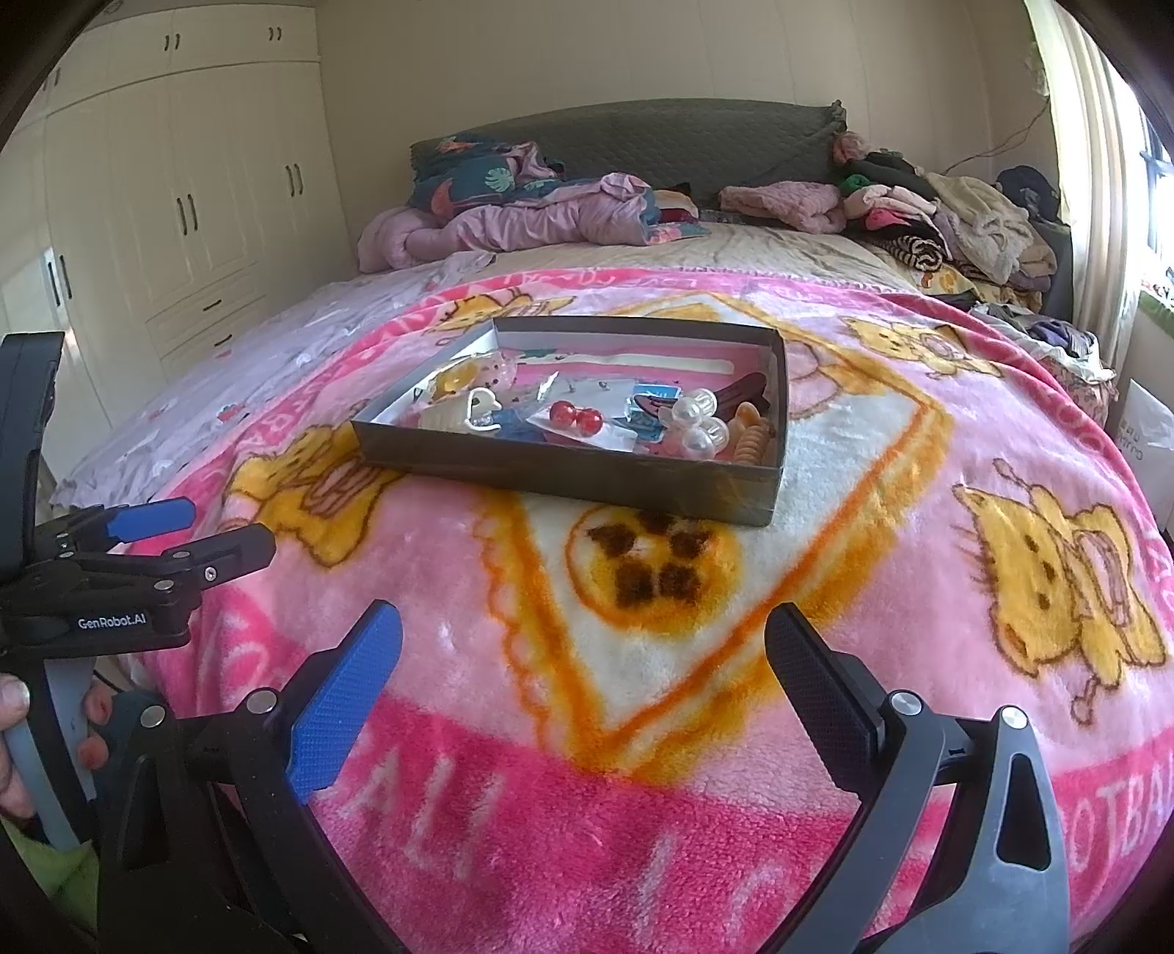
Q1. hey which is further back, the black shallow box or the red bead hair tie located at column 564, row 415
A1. red bead hair tie

